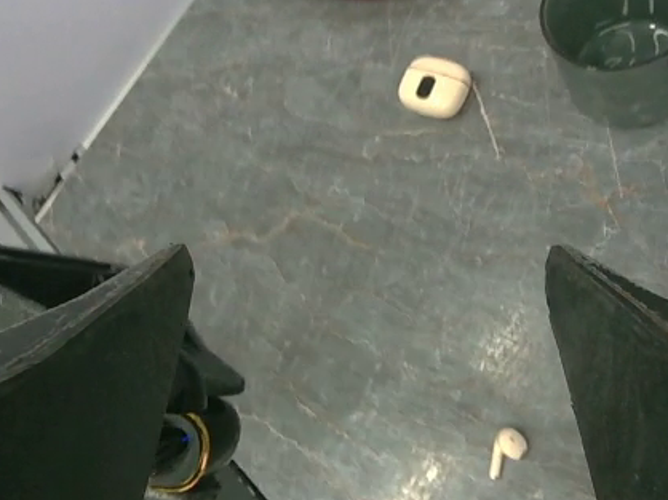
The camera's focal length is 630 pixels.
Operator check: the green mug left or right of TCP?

Right.

